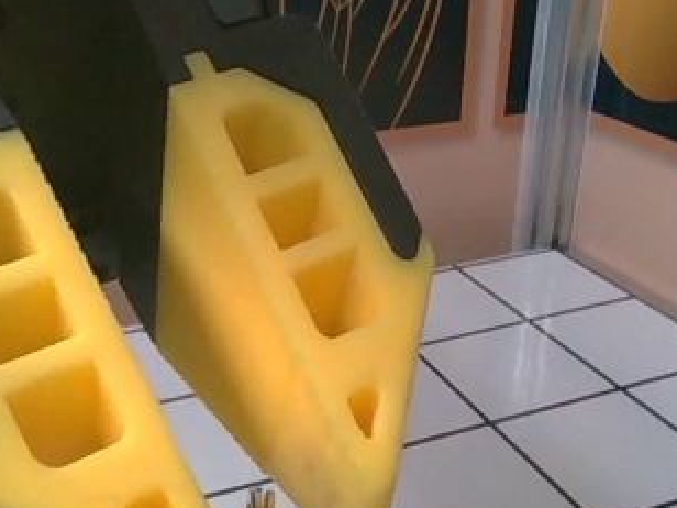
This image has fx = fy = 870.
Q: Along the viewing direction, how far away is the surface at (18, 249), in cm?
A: 10.4 cm
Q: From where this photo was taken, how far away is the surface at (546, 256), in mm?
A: 779 mm
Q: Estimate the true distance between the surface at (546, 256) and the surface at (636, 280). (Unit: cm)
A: 7.6 cm
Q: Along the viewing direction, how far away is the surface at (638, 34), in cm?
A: 72.4 cm
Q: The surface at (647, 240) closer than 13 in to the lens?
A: no
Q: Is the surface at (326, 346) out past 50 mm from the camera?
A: yes
